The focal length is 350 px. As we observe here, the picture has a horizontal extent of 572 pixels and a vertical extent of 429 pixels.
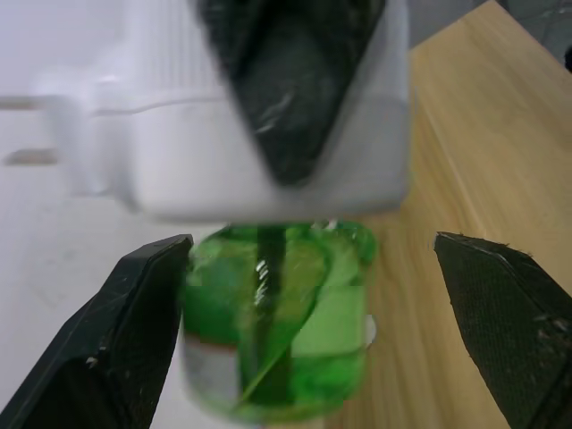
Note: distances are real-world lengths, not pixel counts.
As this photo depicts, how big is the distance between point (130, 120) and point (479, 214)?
0.282 metres

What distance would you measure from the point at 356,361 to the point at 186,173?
60 mm

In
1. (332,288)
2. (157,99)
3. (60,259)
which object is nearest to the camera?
(157,99)

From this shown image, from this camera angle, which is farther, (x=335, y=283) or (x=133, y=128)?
(x=335, y=283)

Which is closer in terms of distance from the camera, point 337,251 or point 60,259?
point 337,251

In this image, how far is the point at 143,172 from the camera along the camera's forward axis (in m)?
0.064

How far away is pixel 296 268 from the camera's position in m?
0.079

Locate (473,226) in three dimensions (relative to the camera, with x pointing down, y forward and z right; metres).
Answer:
(0.012, 0.272, 0.150)

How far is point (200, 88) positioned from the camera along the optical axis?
0.060 meters

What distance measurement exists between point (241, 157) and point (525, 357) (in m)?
0.064

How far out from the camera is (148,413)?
6.9 centimetres

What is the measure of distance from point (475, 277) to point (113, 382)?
7.8 centimetres

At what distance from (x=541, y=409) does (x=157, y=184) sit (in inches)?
3.17

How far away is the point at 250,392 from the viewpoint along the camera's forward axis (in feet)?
0.259

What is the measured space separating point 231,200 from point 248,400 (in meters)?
0.047

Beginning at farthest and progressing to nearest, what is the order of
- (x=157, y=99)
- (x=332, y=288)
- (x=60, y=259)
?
(x=60, y=259) → (x=332, y=288) → (x=157, y=99)

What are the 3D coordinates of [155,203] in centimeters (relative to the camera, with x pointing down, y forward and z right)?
(-0.2, 6.7, -2.4)

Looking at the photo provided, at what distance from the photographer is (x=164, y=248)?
0.279 ft

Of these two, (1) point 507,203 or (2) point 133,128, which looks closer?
(2) point 133,128

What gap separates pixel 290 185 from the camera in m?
0.060

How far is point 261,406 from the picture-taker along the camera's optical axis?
7.8 centimetres

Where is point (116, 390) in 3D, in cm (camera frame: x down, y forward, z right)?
(3.1, 6.0, -2.8)

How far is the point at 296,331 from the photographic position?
0.265ft
